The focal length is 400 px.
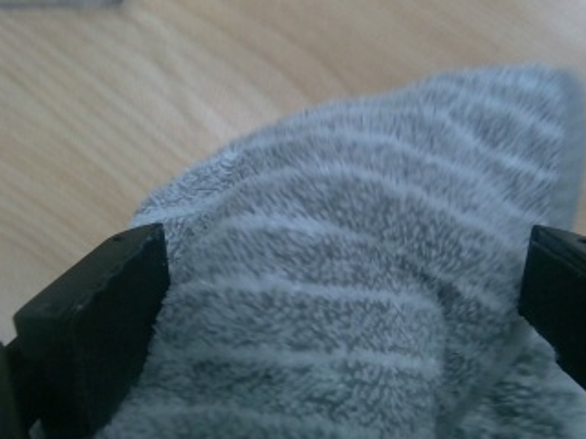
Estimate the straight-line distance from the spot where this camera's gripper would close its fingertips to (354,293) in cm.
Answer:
2.6

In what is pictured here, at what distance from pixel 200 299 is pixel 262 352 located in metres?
0.02

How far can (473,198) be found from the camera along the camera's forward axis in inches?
4.19

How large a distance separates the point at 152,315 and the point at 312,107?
97 millimetres

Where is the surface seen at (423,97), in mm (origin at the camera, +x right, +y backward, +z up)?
(44, -132, 41)

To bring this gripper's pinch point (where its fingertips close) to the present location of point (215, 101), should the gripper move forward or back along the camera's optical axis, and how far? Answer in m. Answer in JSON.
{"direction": "forward", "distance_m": 0.038}

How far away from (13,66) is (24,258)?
0.08 meters

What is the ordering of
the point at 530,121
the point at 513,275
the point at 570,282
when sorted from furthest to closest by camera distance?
the point at 530,121 → the point at 513,275 → the point at 570,282

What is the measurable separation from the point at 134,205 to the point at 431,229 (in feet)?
0.32

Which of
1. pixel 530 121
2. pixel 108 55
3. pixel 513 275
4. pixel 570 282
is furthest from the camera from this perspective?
pixel 108 55

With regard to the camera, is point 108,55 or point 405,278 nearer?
point 405,278

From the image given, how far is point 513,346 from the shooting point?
94 mm

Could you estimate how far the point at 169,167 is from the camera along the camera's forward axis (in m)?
0.14

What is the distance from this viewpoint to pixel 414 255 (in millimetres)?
96

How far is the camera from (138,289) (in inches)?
3.13

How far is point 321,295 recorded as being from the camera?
0.09 meters

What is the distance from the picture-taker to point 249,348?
0.269ft

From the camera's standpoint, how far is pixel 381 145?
11.2 cm

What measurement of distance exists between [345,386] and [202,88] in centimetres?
11.9

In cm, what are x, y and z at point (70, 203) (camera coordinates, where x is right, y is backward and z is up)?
(-7.7, -14.0, 0.5)

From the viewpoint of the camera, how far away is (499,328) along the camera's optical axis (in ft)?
0.31

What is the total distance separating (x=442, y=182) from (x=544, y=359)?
0.05 meters

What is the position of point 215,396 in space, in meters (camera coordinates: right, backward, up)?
(-0.015, -0.080, -0.035)

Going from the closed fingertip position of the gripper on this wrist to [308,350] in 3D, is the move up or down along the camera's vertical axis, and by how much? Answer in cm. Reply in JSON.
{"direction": "down", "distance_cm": 2.1}

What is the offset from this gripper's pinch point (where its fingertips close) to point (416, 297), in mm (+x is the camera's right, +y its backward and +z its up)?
(16, 20, -12)

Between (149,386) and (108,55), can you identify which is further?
(108,55)

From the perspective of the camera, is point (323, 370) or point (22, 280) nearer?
point (323, 370)
